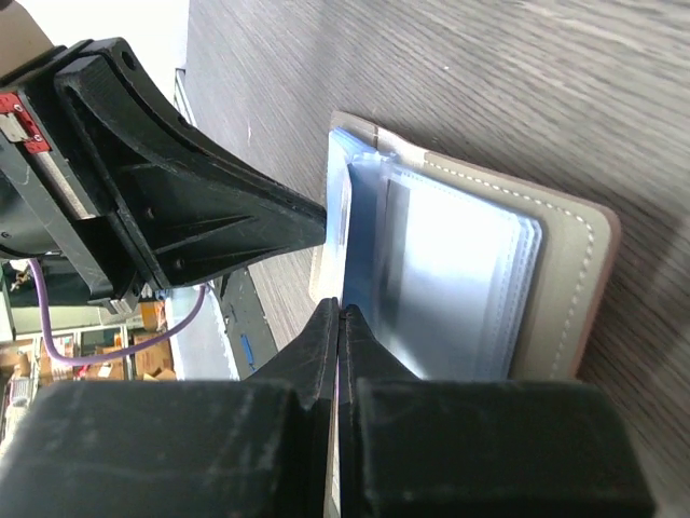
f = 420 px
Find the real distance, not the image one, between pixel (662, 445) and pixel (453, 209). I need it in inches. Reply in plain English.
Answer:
Measured in 3D, the distance from pixel (662, 445) to pixel (453, 209) is 2.7 in.
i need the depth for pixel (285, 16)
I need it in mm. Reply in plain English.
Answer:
The distance from the camera to pixel (285, 16) is 261 mm.
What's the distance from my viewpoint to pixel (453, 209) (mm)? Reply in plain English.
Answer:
The z-distance from the camera to pixel (453, 209) is 111 mm.
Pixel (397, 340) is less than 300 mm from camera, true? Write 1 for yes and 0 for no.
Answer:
1
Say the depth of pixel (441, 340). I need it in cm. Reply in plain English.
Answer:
Along the camera's viewing axis, pixel (441, 340) is 12.3 cm out.
